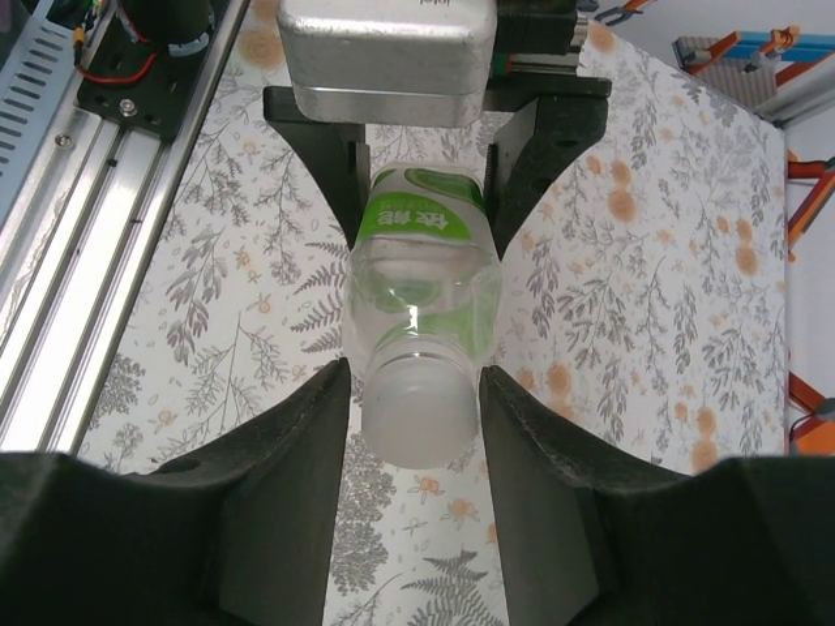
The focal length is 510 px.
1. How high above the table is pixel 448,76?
33.4 centimeters
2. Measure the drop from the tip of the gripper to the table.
27.6 centimeters
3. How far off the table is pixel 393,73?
33.0 centimeters
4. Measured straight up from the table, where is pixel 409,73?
33.1 centimeters
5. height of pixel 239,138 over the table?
0.0 centimeters
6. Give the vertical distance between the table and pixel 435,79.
33.2 centimeters
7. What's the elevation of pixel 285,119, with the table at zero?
27.0 centimeters
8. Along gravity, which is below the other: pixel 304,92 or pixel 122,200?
Pixel 122,200
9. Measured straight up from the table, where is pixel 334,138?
25.8 centimeters
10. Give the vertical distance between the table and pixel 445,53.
33.8 centimeters
